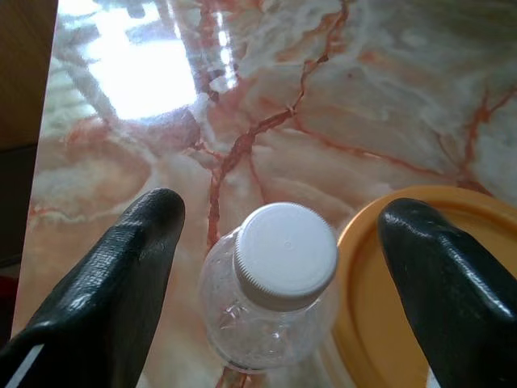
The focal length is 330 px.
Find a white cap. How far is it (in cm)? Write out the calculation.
Pixel: (286, 250)
Edges: (285, 203), (285, 310)
Size in pixels = 310 - 203 = 107 px
True size ≈ 2.8 cm
Depth = focal length * true size / size in pixels = 330 * 2.8 / 107 = 8.6 cm
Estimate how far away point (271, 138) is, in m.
0.268
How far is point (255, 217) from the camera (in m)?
0.089
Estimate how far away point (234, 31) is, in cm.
34.4
